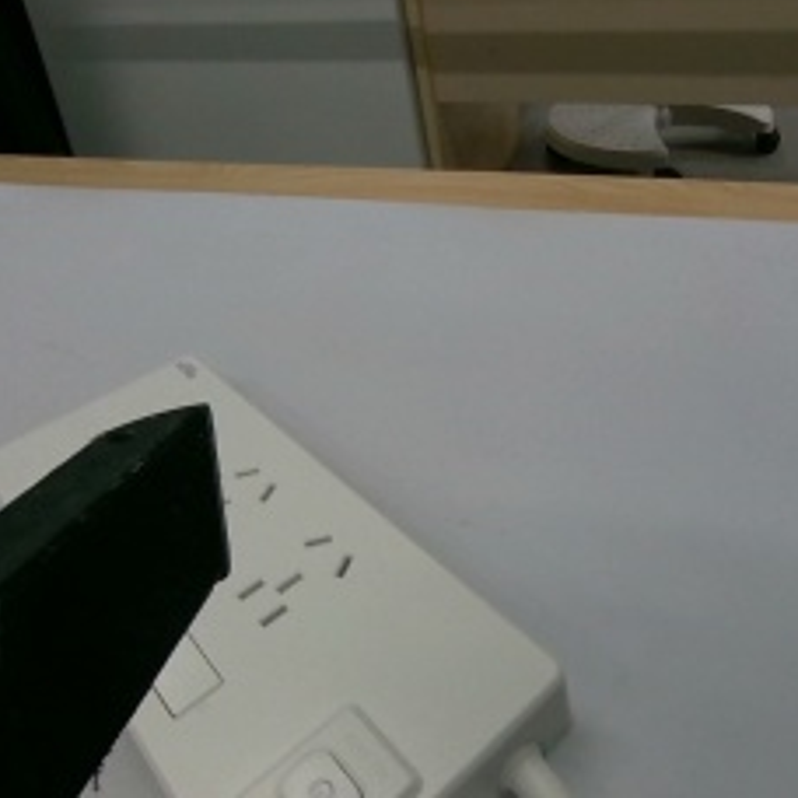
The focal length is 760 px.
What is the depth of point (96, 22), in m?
1.497
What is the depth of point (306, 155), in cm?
158.6
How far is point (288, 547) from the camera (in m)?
0.226
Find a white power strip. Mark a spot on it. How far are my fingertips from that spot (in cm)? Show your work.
Where the fingertips would meet: at (573, 421), depth ≈ 11.2 cm
White power strip: at (351, 684), depth ≈ 18.9 cm
Ahead = object depth - fingertip depth = 18.9 - 11.2 = 7.7 cm
Right of the fingertips ≈ -4.9 cm
Down from the fingertips ≈ 7.0 cm
Distance = √(ahead² + right² + down²) = √(7.7² + (-4.9)² + 7.0²) = 11.5 cm
